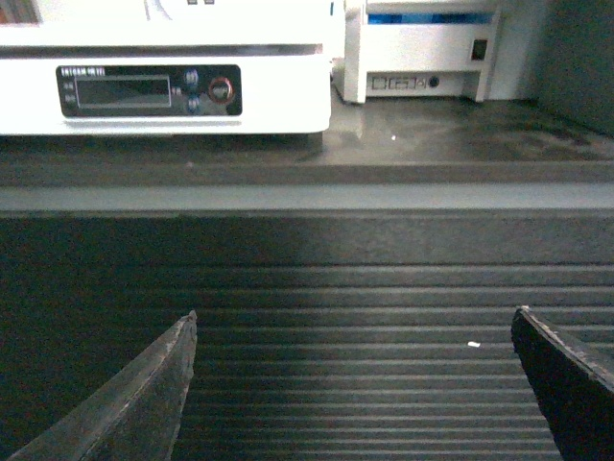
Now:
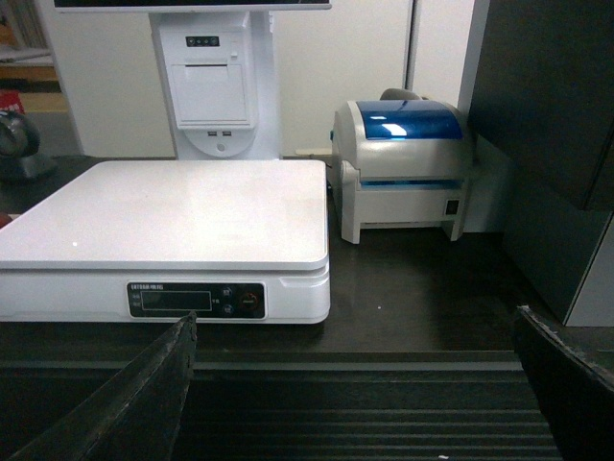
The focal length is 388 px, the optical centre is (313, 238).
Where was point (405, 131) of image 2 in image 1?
out of view
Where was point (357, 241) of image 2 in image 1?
[363, 99]
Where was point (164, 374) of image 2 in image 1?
on the gripper
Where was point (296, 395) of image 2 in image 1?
[286, 239]
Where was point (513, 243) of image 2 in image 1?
[556, 91]
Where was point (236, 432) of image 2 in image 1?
[208, 298]
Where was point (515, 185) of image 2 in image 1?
[560, 17]
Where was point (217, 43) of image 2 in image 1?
out of view
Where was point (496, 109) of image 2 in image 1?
out of view
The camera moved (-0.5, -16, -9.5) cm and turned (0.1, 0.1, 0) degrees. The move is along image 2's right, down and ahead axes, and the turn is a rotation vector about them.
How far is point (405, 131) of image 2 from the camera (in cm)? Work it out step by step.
In image 1: out of view, so can't triangulate
Estimated depth: about 50.2 cm
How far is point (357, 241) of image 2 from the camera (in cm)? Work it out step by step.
In image 1: (363, 99)
Lens distortion: small
With the camera's turn undone = (363, 99) rotated by (-0.1, -0.1, 0) degrees = (362, 100)
Parallax in y = 100 - 241 = -141 px
Pixels from centre = 100 - 238 = -138 px
Depth = (focal length * move down - pixels from centre * move ahead) / parallax = (388 * (-16) - (-138) * (-9.5)) / (-141) = (-6208 - 1311) / (-141) = -7519 / (-141) = 53.3 cm
